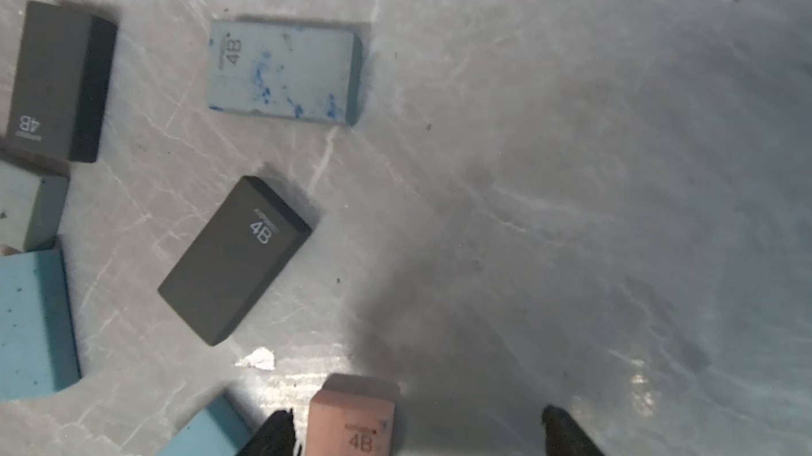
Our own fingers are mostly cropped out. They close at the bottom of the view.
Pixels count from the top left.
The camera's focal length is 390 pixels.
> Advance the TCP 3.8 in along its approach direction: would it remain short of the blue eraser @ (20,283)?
Nope.
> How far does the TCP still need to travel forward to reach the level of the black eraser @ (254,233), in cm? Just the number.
3.8
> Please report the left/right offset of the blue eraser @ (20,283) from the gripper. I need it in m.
left: 0.132
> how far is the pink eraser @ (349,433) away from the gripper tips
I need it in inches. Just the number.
1.2
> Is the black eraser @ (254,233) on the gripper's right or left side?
left
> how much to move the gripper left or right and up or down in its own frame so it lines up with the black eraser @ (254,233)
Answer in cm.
left: 5.0, then up: 3.1
